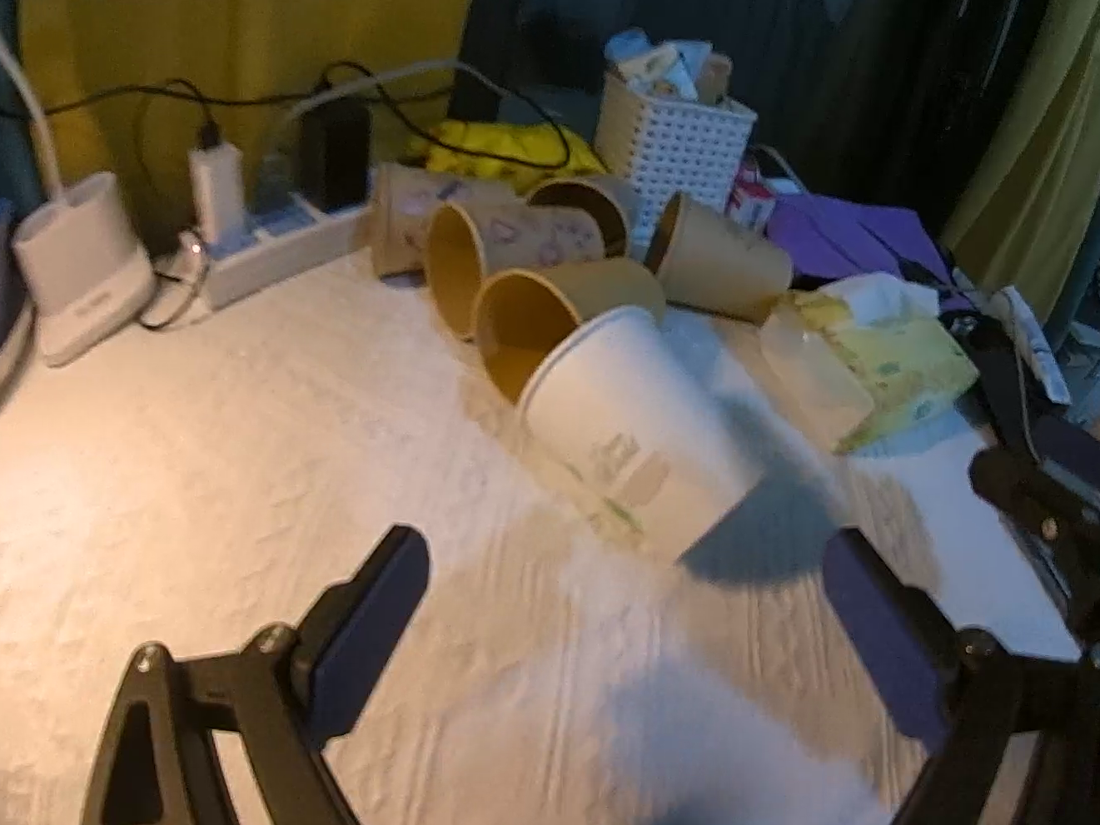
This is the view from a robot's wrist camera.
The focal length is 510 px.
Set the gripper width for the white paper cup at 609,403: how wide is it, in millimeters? About 56 mm
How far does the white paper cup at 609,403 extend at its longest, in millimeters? About 85 mm
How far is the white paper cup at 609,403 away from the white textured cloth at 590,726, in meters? About 0.116 m
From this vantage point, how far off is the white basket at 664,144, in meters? About 0.341 m
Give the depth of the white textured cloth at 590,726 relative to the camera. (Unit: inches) About 5.9 in
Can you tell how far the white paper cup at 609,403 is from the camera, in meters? About 0.181 m
